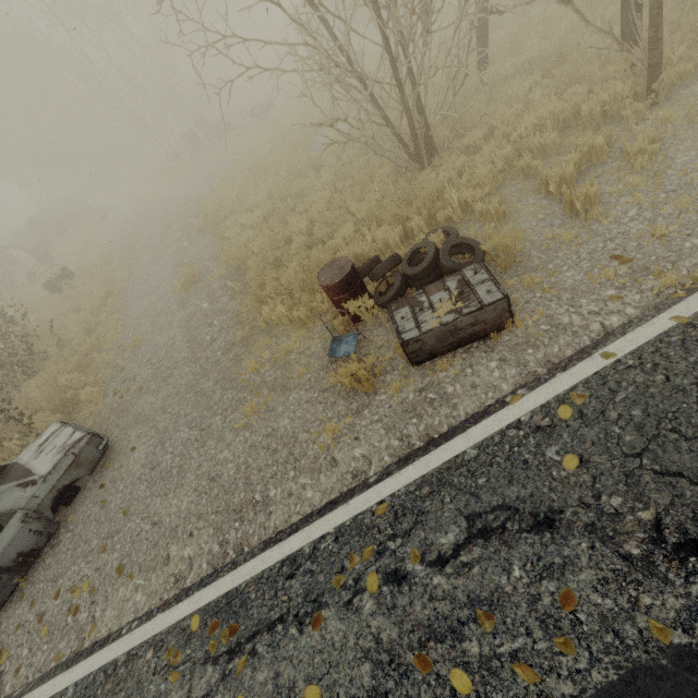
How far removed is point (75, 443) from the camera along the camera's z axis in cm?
593

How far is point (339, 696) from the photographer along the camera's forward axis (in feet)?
8.74

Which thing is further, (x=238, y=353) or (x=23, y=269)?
(x=23, y=269)

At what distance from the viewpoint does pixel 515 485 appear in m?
3.01

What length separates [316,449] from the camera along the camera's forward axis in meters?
4.39

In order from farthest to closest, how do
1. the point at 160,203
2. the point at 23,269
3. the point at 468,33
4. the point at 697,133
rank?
the point at 23,269
the point at 160,203
the point at 468,33
the point at 697,133

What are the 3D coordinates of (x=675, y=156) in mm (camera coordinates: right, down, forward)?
(4329, -2551, 4625)

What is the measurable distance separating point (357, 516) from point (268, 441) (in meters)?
1.85

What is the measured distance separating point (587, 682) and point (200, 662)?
10.6ft

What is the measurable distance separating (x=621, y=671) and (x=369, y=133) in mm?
11029

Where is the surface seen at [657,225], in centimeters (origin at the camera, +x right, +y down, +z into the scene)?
(365, -147, 413)

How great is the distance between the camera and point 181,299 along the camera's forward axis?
9633 millimetres

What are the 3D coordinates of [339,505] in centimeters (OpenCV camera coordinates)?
(-10, 165, 367)

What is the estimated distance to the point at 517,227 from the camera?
16.9 feet

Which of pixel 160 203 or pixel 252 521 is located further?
pixel 160 203

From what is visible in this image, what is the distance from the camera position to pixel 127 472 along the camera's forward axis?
5.83m

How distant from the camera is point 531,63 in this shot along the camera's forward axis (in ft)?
25.3

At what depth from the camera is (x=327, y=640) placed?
9.61 ft

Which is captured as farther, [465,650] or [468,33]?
[468,33]

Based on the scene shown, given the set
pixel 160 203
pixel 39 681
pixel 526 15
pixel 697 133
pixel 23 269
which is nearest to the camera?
pixel 39 681

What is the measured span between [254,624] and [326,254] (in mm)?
5143

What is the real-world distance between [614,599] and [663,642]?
0.27 metres
